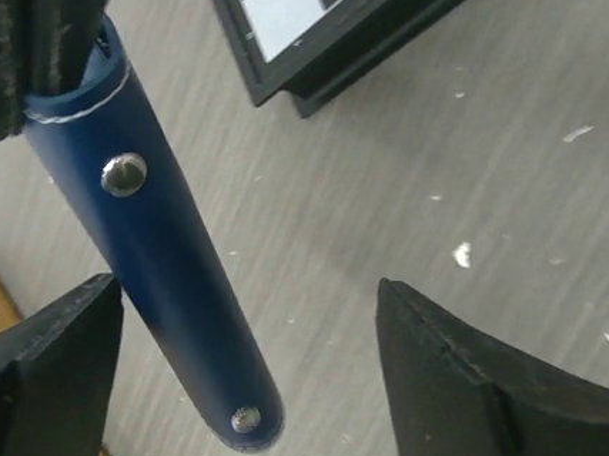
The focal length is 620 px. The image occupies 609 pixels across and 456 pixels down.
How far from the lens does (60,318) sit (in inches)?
4.31

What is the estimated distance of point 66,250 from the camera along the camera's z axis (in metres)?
0.440

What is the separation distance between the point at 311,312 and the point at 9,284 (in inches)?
11.89

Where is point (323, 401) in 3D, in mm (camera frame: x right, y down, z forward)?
(9, 85, 306)

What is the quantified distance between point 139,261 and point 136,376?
30.3 centimetres

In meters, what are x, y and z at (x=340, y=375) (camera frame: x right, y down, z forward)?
(0.017, 0.071, 0.301)

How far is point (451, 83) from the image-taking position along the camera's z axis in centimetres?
27.0

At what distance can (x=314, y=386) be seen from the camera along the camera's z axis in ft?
1.015

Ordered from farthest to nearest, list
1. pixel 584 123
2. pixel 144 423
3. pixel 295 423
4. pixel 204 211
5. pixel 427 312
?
pixel 144 423 > pixel 204 211 > pixel 295 423 > pixel 584 123 > pixel 427 312

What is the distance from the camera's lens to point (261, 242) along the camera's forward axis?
331 mm

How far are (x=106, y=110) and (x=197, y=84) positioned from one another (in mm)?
283

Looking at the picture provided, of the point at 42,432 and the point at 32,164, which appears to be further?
the point at 32,164

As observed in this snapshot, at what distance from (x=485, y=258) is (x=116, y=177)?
0.196 m

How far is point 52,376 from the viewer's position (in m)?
0.094

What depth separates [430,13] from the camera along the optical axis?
26.9cm

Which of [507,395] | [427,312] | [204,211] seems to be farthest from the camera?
[204,211]

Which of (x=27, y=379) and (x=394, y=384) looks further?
(x=394, y=384)

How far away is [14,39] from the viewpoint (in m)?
0.069

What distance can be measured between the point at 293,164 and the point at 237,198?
42 millimetres

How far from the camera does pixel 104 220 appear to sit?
10.2 centimetres

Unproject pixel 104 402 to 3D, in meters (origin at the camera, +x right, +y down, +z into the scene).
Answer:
(-0.042, 0.037, 0.127)

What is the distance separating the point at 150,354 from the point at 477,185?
8.99 inches

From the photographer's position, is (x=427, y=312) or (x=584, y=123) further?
(x=584, y=123)
